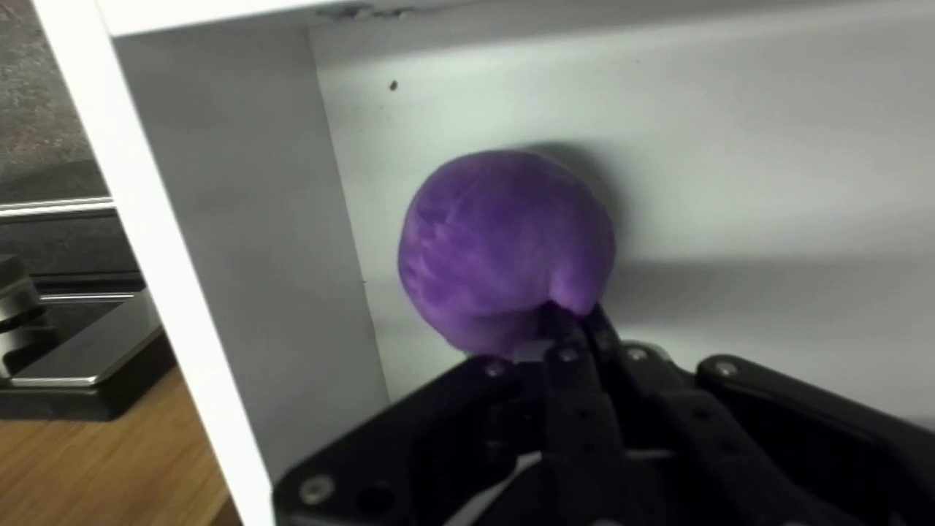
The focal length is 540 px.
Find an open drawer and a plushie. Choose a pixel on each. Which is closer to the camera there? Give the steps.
Open drawer: pixel (766, 138), depth ~ 18.2 cm
Plushie: pixel (503, 234), depth ~ 14.6 cm
Compare the depths: 14.6 < 18.2
Closer: plushie
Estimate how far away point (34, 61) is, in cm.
91.4
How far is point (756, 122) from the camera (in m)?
0.180
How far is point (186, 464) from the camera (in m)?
0.218
